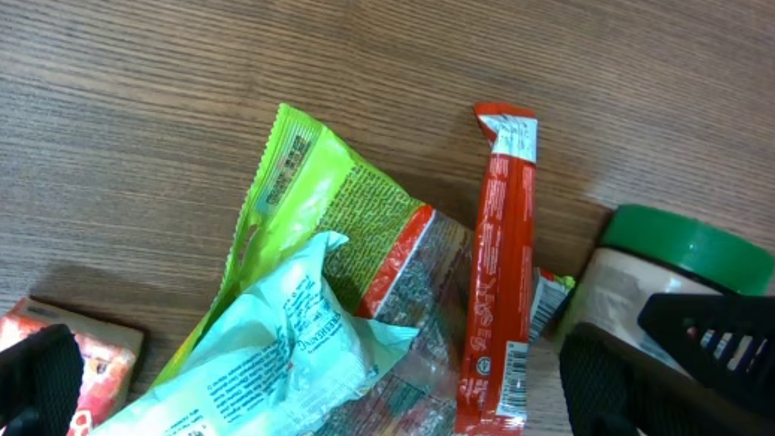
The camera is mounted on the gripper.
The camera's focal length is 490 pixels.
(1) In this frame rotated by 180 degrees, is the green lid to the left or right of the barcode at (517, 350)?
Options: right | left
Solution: left
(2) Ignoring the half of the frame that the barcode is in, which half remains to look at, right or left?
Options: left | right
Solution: left
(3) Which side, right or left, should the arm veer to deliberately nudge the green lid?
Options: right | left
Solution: right
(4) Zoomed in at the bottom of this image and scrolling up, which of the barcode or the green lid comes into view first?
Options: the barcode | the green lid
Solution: the barcode
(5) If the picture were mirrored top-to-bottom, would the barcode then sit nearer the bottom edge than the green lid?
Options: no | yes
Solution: no
